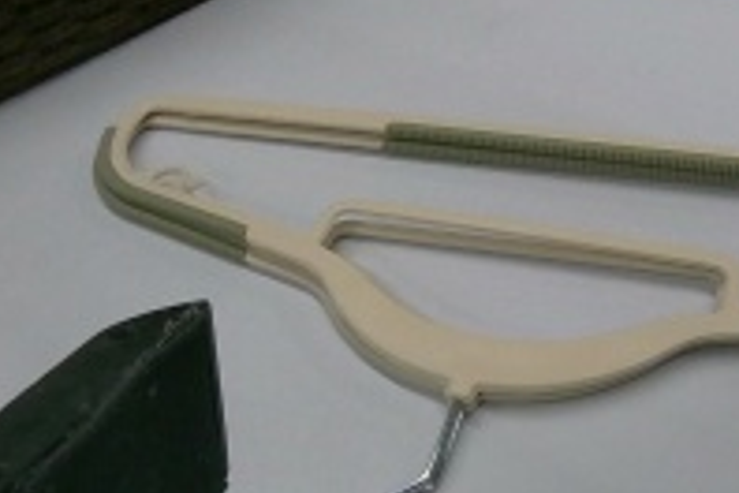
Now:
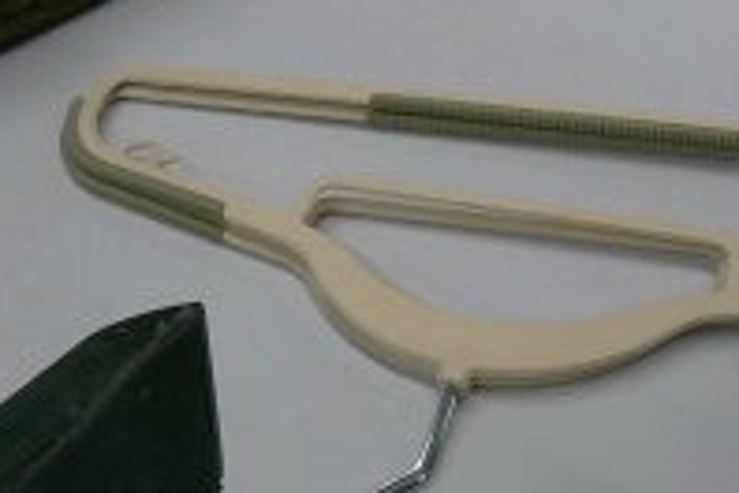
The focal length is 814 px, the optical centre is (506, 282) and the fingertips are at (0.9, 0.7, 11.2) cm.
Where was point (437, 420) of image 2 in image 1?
[444, 433]
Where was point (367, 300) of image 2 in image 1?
[379, 319]
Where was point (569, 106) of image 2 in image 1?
[575, 134]
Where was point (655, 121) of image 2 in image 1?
[657, 148]
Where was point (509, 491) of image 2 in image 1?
out of view
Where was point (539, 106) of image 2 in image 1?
[545, 134]
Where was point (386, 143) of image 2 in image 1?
[400, 170]
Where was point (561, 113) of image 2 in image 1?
[564, 141]
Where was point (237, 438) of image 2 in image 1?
[249, 446]
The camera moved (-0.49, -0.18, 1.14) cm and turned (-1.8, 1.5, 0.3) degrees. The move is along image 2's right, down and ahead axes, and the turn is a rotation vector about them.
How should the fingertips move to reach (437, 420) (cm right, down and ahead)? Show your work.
Same point in image 1: (444, 433)
Lens distortion: small
Corrected for the turn = (444, 433) rotated by (1.8, -1.5, -0.3) degrees = (424, 407)
Parallax in x = 424 − 437 = -13 px
Pixels from centre = 424 − 506 = -82 px
Depth = (focal length × move right − pixels from centre × move ahead) / parallax = (814 × (-0.49) − (-82) × 1.14) / (-13) = (-398.86 − (-93.48)) / (-13) = -305.38 / (-13) = 23.5 cm
Right of the camera = (x − centre x) × depth / focal length = (437 − 506) × 23.5 / 814 = -2.0 cm
Down from the camera = (y − centre y) × depth / focal length = (420 − 282) × 23.5 / 814 = 4.0 cm
From the fingertips = (right, down, depth) − fingertips = (-2.0, 4.0, 23.5) − (0.9, 0.7, 11.2) = (-2.9, 3.3, 12.3) cm
If I closed now, would that point be between the fingertips? no
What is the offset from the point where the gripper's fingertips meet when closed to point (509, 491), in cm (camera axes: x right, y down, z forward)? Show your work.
Same point in image 1: out of view, so can't triangulate
Estimated depth ≈ 21.5 cm
Right of the camera = (x − centre x) × depth / focal length = (509 − 506) × 21.5 / 814 = 0.1 cm
Down from the camera = (y − centre y) × depth / focal length = (491 − 282) × 21.5 / 814 = 5.5 cm
From the fingertips = (right, down, depth) − fingertips = (0.1, 5.5, 21.5) − (0.9, 0.7, 11.2) = (-0.8, 4.8, 10.3) cm
If I closed now, would that point be between the fingertips? no
